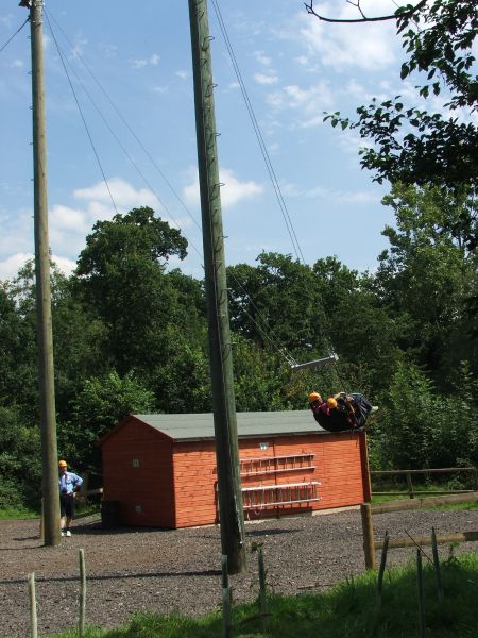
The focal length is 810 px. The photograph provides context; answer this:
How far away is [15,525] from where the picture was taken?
25.0m

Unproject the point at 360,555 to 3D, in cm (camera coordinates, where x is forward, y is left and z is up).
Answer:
(1250, -187, -364)

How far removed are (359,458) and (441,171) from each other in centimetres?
1805

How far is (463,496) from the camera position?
12586mm

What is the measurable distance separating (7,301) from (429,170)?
39.1 metres

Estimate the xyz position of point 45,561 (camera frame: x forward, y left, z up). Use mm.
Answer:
(14406, 3439, -4306)

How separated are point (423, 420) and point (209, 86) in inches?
878

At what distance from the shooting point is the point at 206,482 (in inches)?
819

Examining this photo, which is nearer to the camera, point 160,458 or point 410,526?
point 410,526

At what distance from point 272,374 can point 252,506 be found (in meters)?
17.7

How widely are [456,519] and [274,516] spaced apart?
5613mm

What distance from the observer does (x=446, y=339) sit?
2082 inches

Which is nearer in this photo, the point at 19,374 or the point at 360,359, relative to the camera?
the point at 19,374

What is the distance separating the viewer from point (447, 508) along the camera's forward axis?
20.6m

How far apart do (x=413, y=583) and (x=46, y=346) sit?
10182 mm

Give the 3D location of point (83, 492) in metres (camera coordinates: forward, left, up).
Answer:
(25.41, 4.87, -5.43)

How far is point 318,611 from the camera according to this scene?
26.1ft

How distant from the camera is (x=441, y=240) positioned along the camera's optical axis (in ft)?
172

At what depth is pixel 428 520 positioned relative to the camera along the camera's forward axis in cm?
1797

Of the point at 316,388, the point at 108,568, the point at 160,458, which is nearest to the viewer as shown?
the point at 108,568

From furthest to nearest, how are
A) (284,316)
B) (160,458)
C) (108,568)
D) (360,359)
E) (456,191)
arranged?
(284,316) > (360,359) > (160,458) > (108,568) > (456,191)

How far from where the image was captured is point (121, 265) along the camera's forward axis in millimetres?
45219

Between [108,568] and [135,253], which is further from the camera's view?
[135,253]
